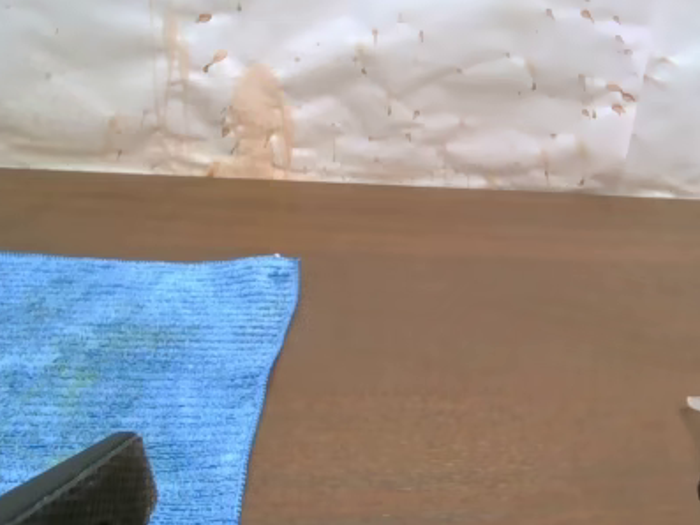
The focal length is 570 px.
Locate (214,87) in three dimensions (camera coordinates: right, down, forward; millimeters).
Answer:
(-133, -175, 584)

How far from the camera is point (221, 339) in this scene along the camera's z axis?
387 mm

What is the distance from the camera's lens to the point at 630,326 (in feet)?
1.322

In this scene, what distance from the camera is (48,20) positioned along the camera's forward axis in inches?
22.15

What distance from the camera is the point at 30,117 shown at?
2.003 feet

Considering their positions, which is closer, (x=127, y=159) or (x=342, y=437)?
(x=342, y=437)

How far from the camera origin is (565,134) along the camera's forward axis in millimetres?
583

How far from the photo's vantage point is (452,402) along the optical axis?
0.341m

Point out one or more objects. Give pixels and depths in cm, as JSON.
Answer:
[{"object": "cloth", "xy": [55, 379], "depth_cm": 35.4}, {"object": "back wall", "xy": [425, 62], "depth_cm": 56.0}]

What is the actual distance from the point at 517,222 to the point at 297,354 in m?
0.278

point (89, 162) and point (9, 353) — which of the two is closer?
point (9, 353)

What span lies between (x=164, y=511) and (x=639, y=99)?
0.558m

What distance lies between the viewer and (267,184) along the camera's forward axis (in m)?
0.612

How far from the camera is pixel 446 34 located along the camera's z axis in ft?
1.792

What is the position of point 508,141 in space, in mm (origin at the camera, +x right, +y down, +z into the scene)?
(169, -128, 590)

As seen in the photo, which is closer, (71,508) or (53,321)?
(71,508)

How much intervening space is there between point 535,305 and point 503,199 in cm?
19.2

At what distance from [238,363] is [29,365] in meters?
0.123
